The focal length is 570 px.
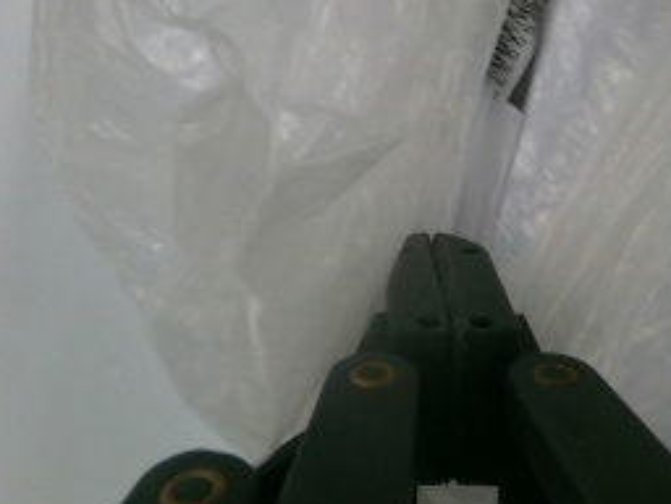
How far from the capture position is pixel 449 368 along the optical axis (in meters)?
0.08

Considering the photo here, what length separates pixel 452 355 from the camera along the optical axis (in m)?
0.08

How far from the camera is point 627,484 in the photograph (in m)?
0.05

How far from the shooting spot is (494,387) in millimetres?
77

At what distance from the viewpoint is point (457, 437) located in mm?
78

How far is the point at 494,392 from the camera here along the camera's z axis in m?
0.08
